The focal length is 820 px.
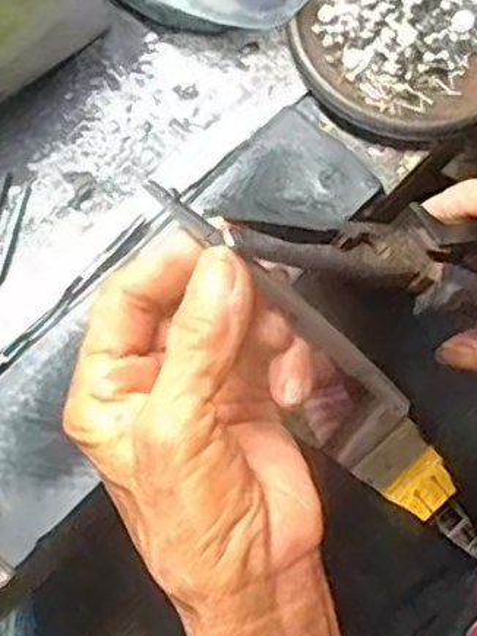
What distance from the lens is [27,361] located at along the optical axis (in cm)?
33.5

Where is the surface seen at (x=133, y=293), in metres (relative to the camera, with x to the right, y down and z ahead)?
(-0.031, -0.007, 0.249)

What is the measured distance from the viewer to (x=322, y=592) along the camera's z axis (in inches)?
9.75

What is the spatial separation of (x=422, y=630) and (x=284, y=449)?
18.9 cm

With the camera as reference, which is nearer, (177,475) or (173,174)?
(177,475)

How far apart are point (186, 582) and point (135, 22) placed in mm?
272

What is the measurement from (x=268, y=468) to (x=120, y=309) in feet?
0.216

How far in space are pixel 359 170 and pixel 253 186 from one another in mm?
46

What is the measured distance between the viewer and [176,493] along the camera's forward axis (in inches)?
8.64

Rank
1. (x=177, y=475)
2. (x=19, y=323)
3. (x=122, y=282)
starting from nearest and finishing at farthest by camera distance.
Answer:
1. (x=177, y=475)
2. (x=122, y=282)
3. (x=19, y=323)

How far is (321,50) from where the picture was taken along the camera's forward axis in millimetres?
366

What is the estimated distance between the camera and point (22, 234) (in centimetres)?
36.3

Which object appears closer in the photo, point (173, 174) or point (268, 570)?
point (268, 570)

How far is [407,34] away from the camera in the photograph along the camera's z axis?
36.0 cm

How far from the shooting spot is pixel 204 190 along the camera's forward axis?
13.83 inches

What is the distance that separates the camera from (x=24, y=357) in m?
0.336

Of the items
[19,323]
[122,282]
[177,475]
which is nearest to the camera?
[177,475]

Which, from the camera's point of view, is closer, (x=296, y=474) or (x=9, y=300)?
(x=296, y=474)

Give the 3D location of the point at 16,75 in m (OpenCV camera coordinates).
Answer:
(-0.097, -0.107, 0.369)

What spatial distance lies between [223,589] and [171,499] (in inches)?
1.13

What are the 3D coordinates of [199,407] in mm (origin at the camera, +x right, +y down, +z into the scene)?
(-10, 24, 223)

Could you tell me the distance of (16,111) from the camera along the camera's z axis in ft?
1.251

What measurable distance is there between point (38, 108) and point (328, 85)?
0.133 metres
